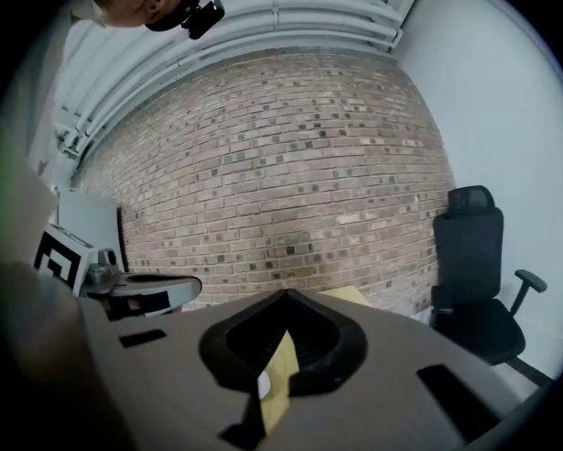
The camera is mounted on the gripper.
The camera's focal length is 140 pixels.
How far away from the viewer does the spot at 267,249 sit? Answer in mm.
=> 694
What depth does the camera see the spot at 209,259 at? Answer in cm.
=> 72.1
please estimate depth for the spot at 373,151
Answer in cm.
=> 62.9
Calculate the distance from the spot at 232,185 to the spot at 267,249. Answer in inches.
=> 15.2
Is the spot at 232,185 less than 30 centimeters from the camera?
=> no
